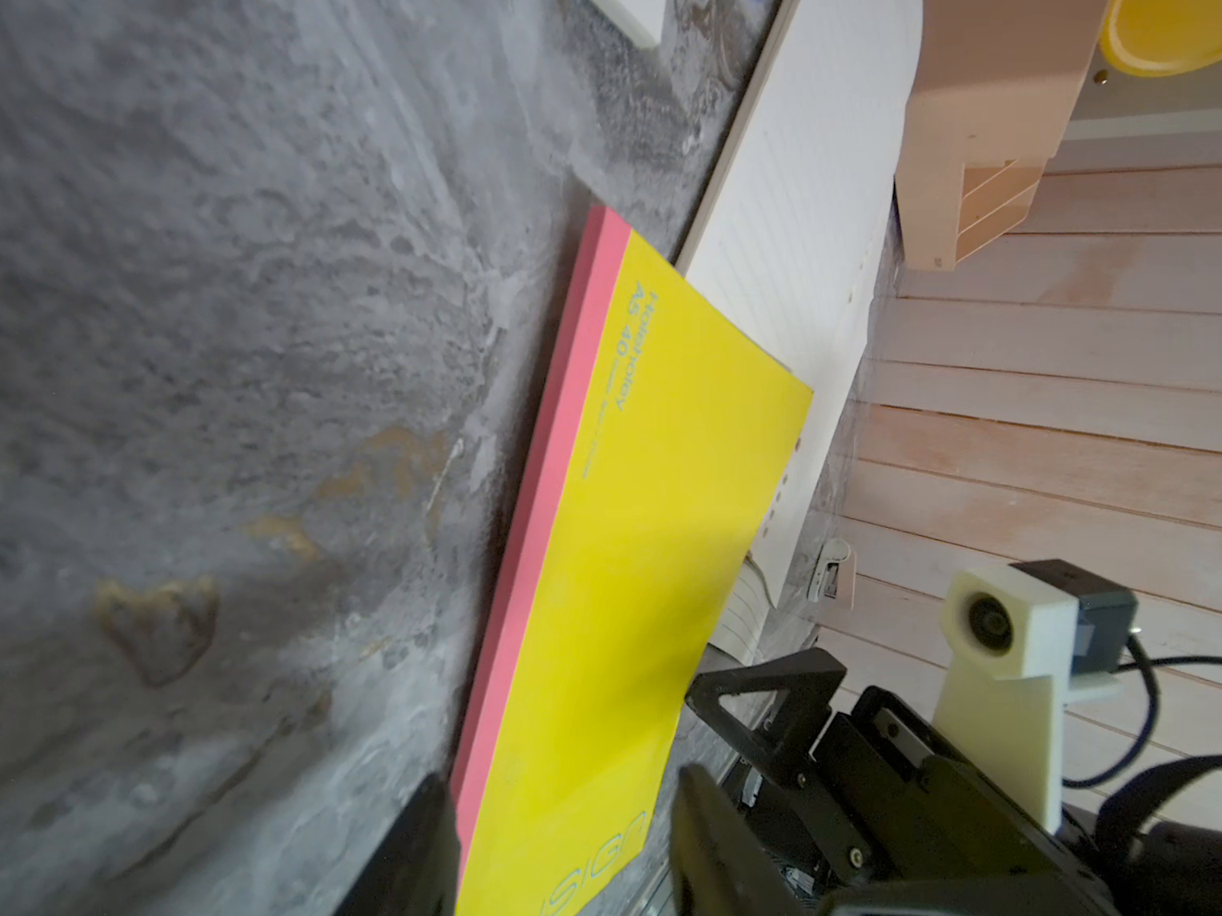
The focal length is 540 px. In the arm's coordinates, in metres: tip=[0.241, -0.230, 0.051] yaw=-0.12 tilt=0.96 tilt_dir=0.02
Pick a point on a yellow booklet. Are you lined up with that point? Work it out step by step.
Yellow booklet: pixel (672, 411)
Spot straight below the gripper: (426, 701)
Error right in the image ≈ 0.087 m
Error up in the image ≈ 0.044 m
Image right, in the arm's axes = (cos(yaw), sin(yaw)) = (cos(-0.12), sin(-0.12)) = (0.993, -0.120)
Image up, in the arm's axes = (-sin(yaw), cos(yaw)) = (0.120, 0.993)
Move = error right · image right + error up · image up = 0.087 · (0.993, -0.120) + 0.044 · (0.120, 0.993) = (0.092, 0.033) m
Goal = tip + move = (0.241, -0.230) + (0.092, 0.033) = (0.333, -0.197) m
Length of the move = √(0.092² + 0.033²) = 0.098 m
Lined up (within 0.02 m)? 0.098 ≥ 0.02, so no
